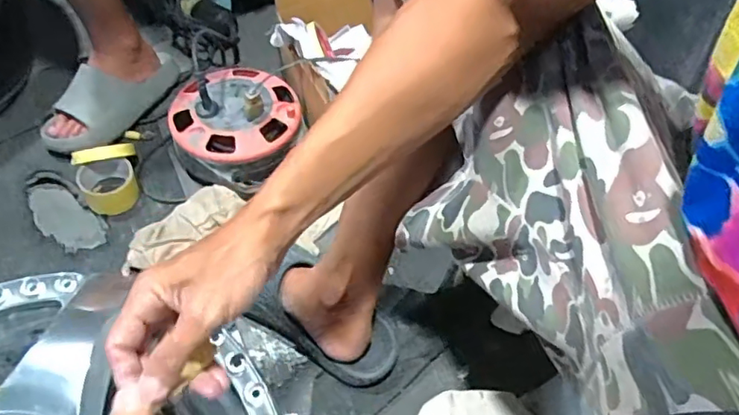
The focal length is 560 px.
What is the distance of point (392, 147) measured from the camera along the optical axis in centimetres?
40.1

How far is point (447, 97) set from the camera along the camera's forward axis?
40.0 centimetres

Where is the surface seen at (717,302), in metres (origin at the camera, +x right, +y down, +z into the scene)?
(0.166, 0.046, 0.283)

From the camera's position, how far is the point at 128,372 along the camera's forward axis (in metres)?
0.35

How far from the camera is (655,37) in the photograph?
2.576ft

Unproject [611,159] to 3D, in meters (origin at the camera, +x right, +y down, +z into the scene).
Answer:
(0.146, -0.029, 0.357)

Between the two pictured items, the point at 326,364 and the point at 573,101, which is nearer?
the point at 573,101

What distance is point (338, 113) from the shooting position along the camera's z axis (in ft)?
1.25

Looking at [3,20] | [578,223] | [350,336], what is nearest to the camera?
[578,223]

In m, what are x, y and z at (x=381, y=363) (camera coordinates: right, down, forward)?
(0.014, 0.191, 0.677)

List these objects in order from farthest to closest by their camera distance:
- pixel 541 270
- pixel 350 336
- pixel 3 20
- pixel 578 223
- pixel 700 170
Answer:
pixel 3 20
pixel 350 336
pixel 541 270
pixel 578 223
pixel 700 170

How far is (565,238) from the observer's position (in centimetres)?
38.3

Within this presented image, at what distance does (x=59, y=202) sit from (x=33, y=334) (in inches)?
15.27

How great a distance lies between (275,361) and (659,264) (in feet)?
1.68

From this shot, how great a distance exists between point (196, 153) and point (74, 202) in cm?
23.2

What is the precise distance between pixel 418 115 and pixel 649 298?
0.605ft

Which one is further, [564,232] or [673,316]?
[564,232]

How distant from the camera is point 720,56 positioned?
0.27 meters

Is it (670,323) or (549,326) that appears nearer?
(670,323)

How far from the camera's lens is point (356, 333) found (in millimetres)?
655

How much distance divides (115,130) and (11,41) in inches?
8.77

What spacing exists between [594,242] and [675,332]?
78 mm

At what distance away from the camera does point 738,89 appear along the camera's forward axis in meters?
0.25
